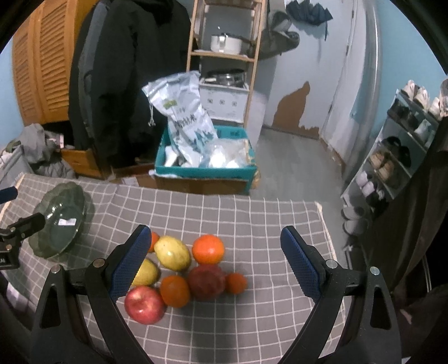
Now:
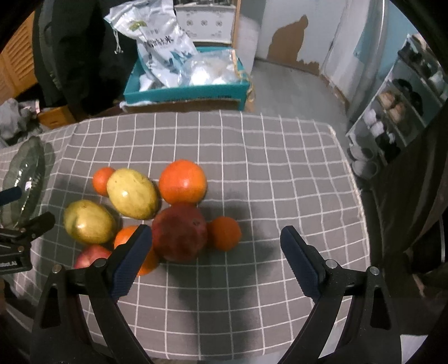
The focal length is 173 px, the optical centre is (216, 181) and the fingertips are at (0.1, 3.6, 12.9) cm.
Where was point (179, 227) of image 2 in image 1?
[208, 277]
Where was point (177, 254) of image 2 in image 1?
[206, 293]
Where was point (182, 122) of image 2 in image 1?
[207, 204]
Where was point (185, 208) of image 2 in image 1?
[211, 266]
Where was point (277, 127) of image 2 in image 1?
[275, 208]
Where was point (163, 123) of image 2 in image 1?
[193, 203]
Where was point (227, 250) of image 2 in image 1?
[236, 294]
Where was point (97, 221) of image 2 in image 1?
[148, 270]
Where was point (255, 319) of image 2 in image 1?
[254, 339]
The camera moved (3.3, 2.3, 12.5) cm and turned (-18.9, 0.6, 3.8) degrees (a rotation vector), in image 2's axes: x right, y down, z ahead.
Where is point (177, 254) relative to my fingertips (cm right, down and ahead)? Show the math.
In image 1: (206, 293)
Lens distortion: too large to triangulate
Depth by eye ≈ 16.8 cm
Right of the camera ≈ -4.1 cm
Down from the camera ≈ 7.7 cm
From the fingertips = (right, down, depth) - fingertips = (-4.1, 7.7, 16.8) - (0.1, 3.6, 12.9) = (-4.2, 4.1, 3.9) cm
Between the fingers? no
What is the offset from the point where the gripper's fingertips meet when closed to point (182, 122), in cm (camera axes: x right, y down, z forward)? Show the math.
In image 1: (207, 204)
Lens distortion: too large to triangulate
Depth by eye ≈ 29.2 cm
Right of the camera ≈ -6.0 cm
Down from the camera ≈ -10.4 cm
From the fingertips = (right, down, depth) - fingertips = (-6.0, -10.4, 29.2) - (0.1, 3.6, 12.9) = (-6.1, -14.0, 16.3) cm
Between the fingers? no
